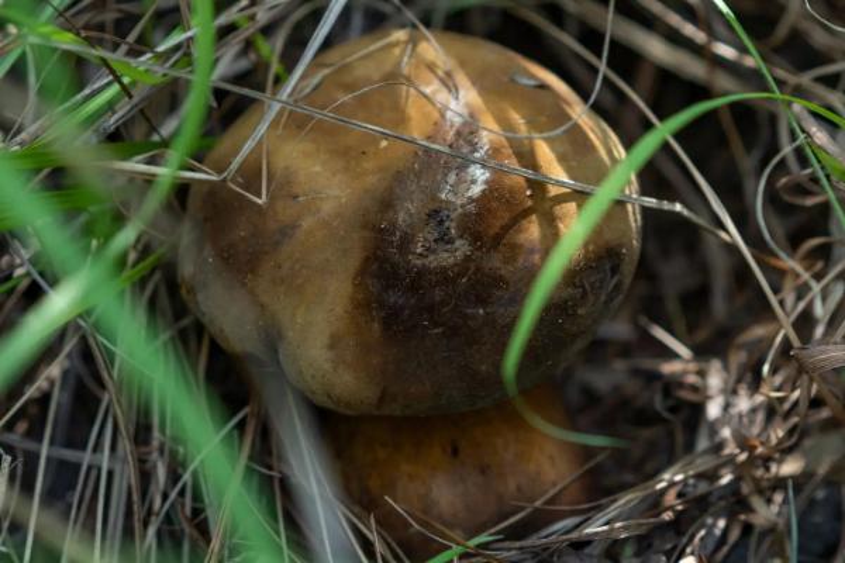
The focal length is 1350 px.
Edge to edge, how wide is the bolete mushroom seen at column 409, row 225?
7.8 cm.
Which is the closer of the two, the green grass blade seen at column 586, row 228 or the bolete mushroom seen at column 409, row 225?
The green grass blade.
